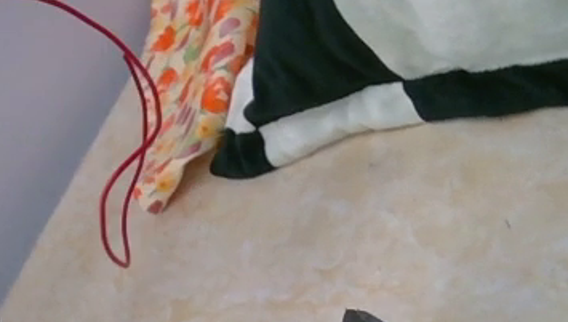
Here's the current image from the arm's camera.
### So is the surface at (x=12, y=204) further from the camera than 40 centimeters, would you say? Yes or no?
yes

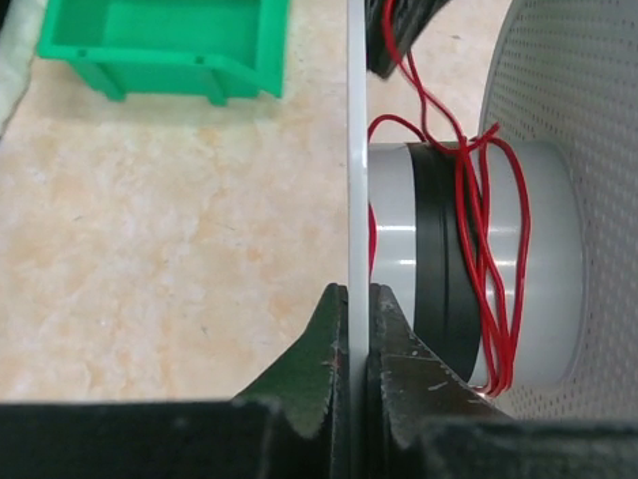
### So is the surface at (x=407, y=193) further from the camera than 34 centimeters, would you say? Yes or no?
no

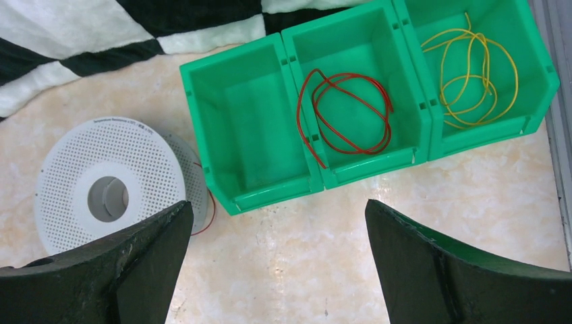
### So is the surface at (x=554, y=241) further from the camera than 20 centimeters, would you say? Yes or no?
yes

